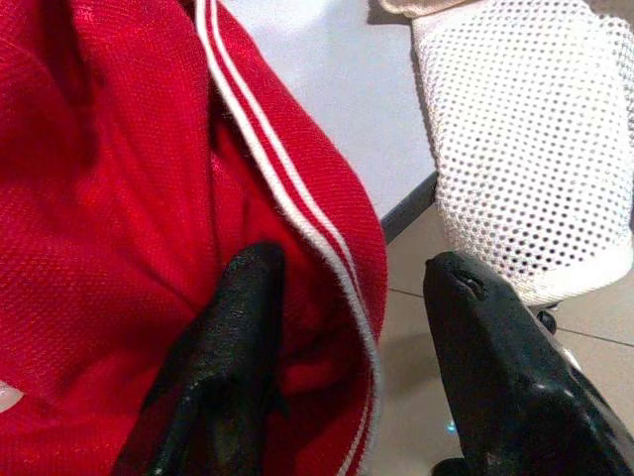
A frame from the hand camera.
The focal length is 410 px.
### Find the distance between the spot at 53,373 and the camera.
approximately 0.08 m

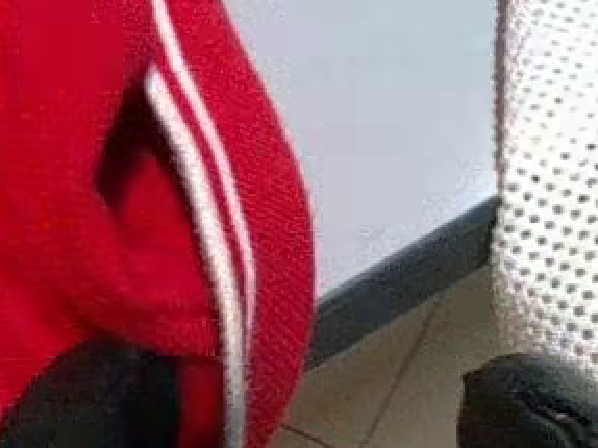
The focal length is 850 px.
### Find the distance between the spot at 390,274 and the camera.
approximately 0.13 m

